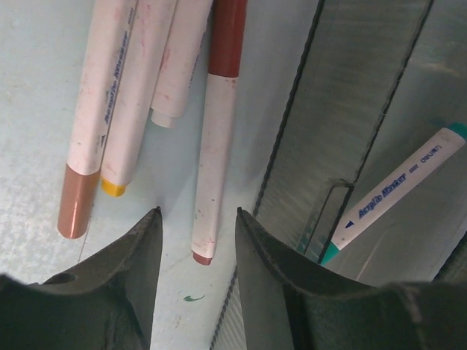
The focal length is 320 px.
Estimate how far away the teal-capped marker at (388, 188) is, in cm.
17.3
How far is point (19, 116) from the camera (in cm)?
11.7
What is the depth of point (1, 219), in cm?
13.1
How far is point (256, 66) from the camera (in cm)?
13.8
